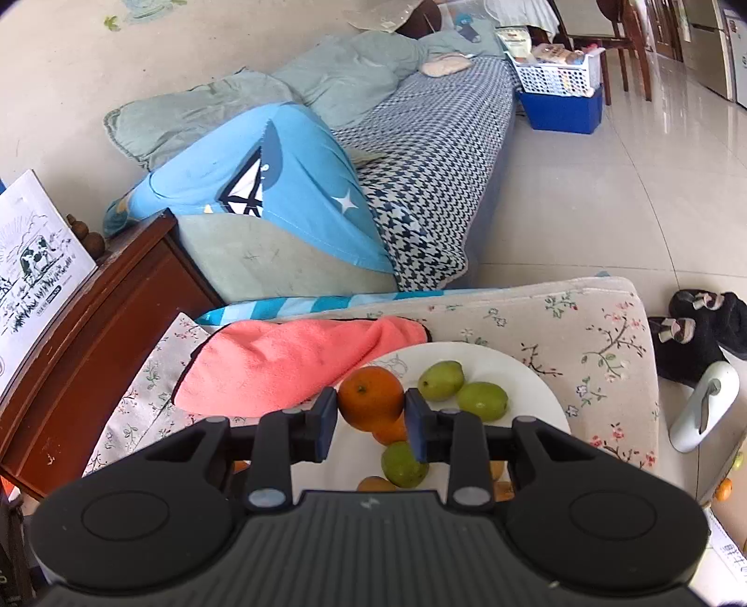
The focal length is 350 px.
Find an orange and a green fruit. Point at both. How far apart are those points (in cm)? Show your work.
Orange: at (372, 397), depth ≈ 13.5 cm
Green fruit: at (400, 466), depth ≈ 20.6 cm
Gap in the image plane ≈ 6.7 cm
Depth gap = 20.6 - 13.5 = 7.1 cm
Distance = √(gap in the image plane² + depth gap²) = √(6.7² + 7.1²) = 9.8 cm
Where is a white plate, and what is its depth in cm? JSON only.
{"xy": [354, 458], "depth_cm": 24.7}
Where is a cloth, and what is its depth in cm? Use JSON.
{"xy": [255, 367], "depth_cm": 33.6}
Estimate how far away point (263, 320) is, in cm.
42.1
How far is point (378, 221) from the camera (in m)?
0.41
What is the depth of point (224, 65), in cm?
85.3
